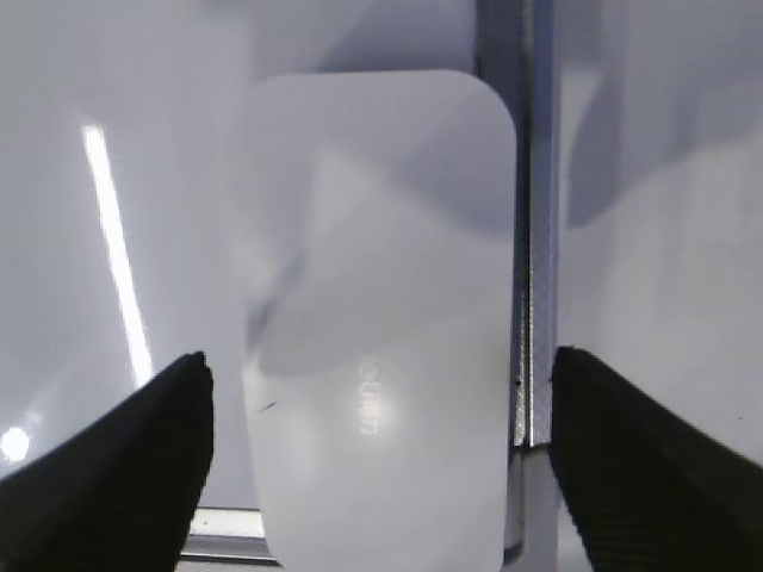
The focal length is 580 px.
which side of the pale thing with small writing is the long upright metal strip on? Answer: right next to it, on the right
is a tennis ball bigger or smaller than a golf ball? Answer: a tennis ball is bigger than a golf ball.
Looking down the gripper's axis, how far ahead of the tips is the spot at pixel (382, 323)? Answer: ~3.8 centimetres
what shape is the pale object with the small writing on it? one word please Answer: rectangle
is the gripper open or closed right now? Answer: the gripper is open.
